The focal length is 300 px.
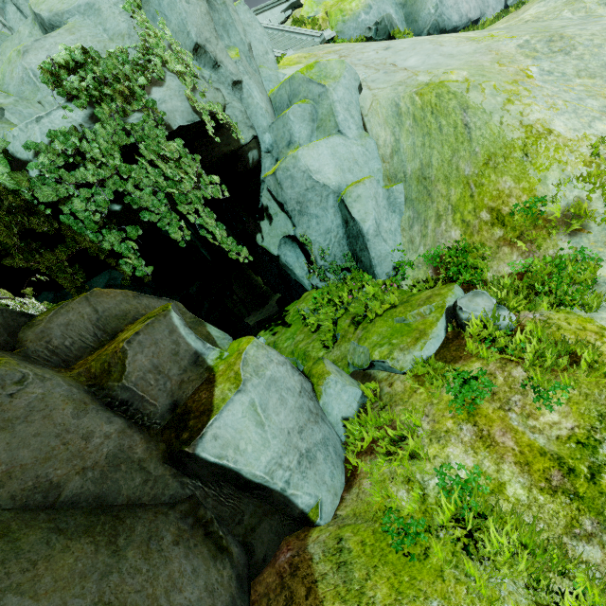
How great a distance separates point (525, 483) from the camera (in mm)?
3602

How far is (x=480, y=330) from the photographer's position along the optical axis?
5.16m

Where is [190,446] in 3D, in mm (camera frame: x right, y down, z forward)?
(-1137, 1454, 3070)

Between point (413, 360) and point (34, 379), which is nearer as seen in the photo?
point (34, 379)

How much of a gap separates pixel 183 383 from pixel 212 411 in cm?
68

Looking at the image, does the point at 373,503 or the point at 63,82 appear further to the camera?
the point at 63,82

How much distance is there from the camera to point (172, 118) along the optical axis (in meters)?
6.16

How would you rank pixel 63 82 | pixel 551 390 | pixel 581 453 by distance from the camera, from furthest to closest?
pixel 63 82, pixel 551 390, pixel 581 453

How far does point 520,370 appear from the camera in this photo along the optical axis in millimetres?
4480

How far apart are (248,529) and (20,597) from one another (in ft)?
6.31

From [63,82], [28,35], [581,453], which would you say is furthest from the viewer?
[28,35]

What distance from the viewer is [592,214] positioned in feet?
19.9

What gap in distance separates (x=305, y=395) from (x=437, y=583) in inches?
98.5

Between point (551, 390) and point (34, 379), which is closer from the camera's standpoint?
point (34, 379)

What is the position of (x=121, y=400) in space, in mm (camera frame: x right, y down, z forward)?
(-2012, 1077, 3361)

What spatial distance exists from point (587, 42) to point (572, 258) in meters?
6.34

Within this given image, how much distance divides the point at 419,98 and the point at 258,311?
35704 millimetres

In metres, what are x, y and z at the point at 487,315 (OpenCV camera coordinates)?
(3.09, 0.21, 5.09)

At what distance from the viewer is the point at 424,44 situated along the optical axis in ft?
32.2

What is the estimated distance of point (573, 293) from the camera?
16.8 ft

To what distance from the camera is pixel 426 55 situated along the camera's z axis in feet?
30.8

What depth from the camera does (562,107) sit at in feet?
22.5

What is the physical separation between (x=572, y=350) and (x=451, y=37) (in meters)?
11.1
